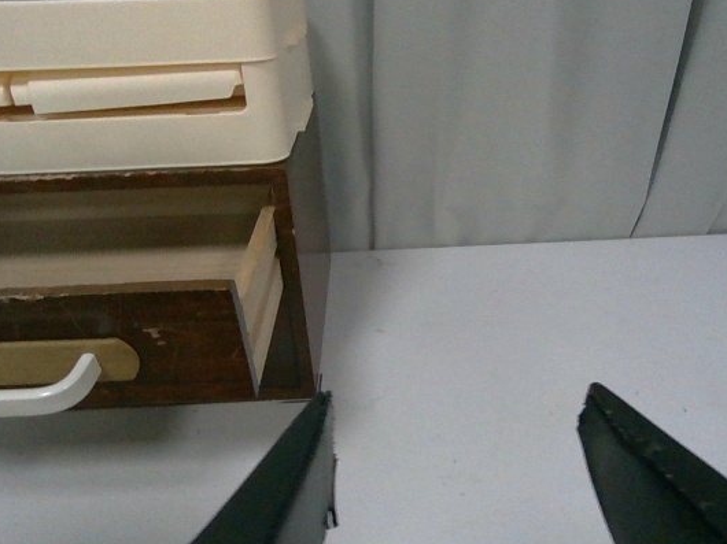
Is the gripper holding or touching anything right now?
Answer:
No, the gripper's jaws are open with nothing between them.
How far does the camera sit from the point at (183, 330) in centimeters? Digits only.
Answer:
27.9
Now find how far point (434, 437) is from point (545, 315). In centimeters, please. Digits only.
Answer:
21.5
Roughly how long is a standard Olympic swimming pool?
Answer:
50 metres
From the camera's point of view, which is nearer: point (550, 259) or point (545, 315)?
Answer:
point (545, 315)
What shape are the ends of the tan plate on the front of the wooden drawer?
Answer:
The end that can be seen is rounded.
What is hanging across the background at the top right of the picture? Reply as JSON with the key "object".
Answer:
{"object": "curtain"}
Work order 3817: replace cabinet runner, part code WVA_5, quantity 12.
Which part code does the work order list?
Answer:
WVA_5
